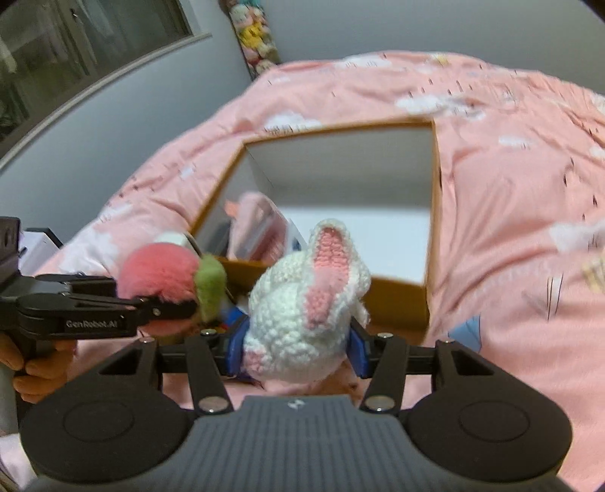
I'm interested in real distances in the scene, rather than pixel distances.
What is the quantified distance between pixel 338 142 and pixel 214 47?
2.009 m

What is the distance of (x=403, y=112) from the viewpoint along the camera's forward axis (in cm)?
55.5

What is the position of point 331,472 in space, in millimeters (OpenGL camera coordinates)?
(6, -37, -37)

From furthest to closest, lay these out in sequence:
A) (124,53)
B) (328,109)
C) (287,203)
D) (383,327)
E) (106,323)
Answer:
(124,53) > (328,109) > (287,203) > (383,327) > (106,323)

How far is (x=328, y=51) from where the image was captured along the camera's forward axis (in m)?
1.776

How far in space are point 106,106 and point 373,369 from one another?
5.572 feet

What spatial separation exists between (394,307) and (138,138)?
5.471 ft

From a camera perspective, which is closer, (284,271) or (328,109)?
(284,271)

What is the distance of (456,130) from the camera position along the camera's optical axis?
1.538 ft

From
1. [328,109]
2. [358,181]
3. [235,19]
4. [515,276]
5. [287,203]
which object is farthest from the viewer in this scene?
[235,19]

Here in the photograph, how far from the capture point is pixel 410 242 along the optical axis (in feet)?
1.115

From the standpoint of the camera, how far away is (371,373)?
9.1cm

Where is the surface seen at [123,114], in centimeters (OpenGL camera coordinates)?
(-97.9, 78.5, -122.6)

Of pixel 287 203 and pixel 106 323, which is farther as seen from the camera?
pixel 287 203

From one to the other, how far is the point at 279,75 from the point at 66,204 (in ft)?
3.971

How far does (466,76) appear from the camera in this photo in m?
0.643

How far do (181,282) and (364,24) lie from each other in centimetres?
218.7

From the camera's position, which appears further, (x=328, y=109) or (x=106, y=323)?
(x=328, y=109)

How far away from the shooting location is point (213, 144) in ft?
2.143

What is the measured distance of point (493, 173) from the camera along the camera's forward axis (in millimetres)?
296

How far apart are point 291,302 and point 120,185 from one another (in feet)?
5.296

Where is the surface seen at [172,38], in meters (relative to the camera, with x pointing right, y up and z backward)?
(-0.885, 1.529, -1.413)

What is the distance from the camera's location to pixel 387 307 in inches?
9.69
